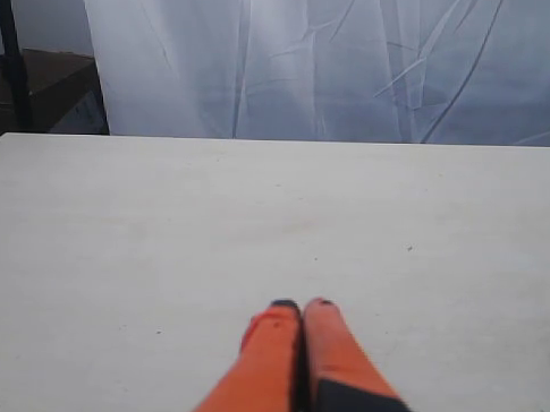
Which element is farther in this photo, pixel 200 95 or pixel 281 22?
pixel 200 95

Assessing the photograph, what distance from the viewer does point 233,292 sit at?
0.44m

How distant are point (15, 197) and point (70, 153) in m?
0.11

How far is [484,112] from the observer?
2.557 ft

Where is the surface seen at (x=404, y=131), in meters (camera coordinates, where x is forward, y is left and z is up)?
(0.807, -0.189, 0.109)

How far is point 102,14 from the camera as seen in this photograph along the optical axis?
0.75m

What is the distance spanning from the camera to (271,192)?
1.891ft

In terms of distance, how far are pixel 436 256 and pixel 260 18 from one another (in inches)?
16.94

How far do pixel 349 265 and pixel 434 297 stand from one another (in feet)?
0.24

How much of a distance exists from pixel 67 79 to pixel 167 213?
18.17 inches

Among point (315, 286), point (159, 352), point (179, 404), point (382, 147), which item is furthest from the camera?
point (382, 147)

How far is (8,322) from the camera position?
1.363 feet

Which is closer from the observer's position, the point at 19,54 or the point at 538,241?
the point at 538,241

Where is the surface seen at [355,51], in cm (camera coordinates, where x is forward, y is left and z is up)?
(75.8, -11.1, 21.3)

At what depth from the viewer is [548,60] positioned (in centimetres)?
73.5

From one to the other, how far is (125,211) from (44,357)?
0.626 feet

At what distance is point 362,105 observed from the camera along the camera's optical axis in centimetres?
79.4

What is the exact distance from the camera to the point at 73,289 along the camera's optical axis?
44.6 centimetres

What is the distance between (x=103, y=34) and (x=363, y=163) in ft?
1.32

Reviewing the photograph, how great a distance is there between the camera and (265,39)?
2.490 ft

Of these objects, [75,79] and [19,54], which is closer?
[19,54]

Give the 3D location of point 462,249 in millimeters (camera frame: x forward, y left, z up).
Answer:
(483, -163, -38)

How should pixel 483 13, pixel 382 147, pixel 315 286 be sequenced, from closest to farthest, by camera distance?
pixel 315 286, pixel 382 147, pixel 483 13
